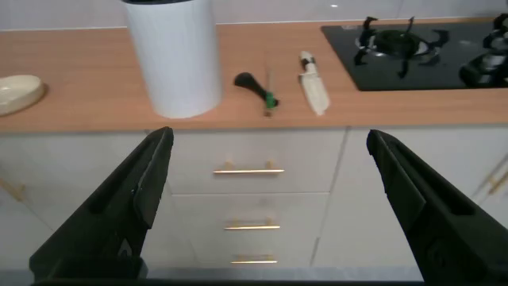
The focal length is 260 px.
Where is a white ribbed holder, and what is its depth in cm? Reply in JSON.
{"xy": [172, 56], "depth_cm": 39.0}
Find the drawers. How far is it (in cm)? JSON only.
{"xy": [248, 170], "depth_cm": 54.0}
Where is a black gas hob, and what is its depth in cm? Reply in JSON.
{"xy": [420, 48], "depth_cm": 64.9}
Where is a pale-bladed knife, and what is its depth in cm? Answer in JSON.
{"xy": [313, 79], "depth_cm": 53.6}
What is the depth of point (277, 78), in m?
0.57
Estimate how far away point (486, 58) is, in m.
0.56
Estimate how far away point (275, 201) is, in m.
0.64
